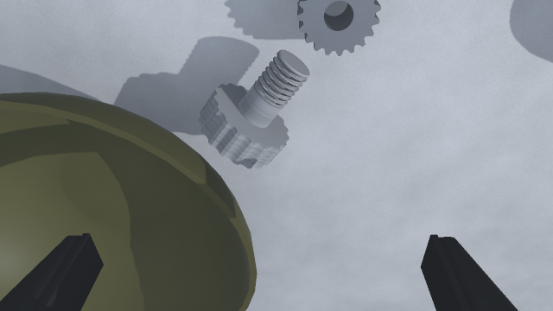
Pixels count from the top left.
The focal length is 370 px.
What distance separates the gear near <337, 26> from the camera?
0.139 m
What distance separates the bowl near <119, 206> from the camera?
0.217 m
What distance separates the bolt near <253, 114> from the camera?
0.149 m
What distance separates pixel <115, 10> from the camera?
0.154 m
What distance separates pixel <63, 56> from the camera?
0.167 m
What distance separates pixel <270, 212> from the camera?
0.218 m
